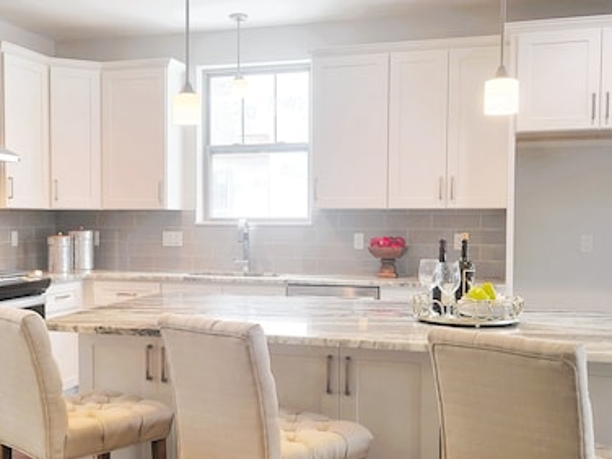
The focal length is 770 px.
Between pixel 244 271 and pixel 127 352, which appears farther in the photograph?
pixel 244 271

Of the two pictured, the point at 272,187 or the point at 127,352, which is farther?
the point at 272,187

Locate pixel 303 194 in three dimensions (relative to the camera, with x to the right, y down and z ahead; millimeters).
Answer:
(-24, -260, 5802)

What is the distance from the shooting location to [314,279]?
16.9 ft

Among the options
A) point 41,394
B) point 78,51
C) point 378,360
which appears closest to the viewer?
point 41,394

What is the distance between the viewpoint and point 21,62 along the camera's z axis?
5.13 meters

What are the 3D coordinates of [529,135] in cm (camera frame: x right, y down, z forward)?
(139, -58, 498)

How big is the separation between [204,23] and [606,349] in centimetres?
402

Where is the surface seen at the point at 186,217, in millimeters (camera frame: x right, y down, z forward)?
(-934, -95, 5949)

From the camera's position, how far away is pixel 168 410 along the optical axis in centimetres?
274

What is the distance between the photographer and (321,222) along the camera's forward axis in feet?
18.6

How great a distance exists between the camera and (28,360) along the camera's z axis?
2.35 m

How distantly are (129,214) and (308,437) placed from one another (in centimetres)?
398

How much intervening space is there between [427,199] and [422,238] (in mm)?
461

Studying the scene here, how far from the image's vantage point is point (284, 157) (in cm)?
587

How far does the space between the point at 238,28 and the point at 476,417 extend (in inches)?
167

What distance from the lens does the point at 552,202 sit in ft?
17.2

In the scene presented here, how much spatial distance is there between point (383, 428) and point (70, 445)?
3.59ft

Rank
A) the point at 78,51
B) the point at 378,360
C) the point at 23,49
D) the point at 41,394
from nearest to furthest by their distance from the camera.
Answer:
1. the point at 41,394
2. the point at 378,360
3. the point at 23,49
4. the point at 78,51

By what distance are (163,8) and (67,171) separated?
134 centimetres

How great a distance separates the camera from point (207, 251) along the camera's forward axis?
5.91 meters

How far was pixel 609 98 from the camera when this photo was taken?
4674 millimetres

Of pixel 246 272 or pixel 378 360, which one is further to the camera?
pixel 246 272
